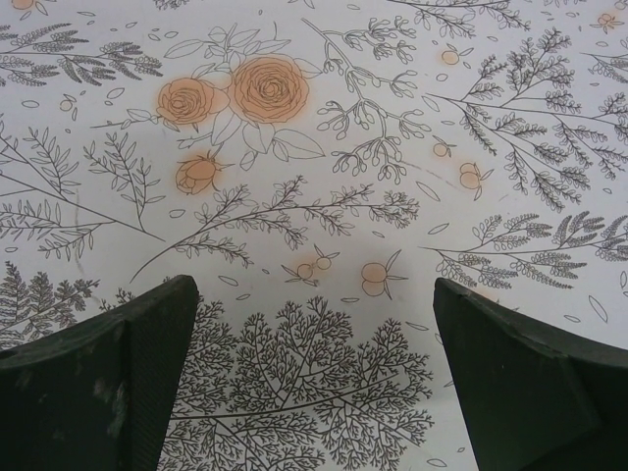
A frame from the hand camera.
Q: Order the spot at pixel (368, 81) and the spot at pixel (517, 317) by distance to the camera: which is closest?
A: the spot at pixel (517, 317)
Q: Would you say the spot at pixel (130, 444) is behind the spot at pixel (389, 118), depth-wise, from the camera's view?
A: nope
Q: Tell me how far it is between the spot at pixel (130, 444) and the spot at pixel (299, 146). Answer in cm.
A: 13.6 centimeters
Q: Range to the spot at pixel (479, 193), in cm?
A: 18.3 centimeters
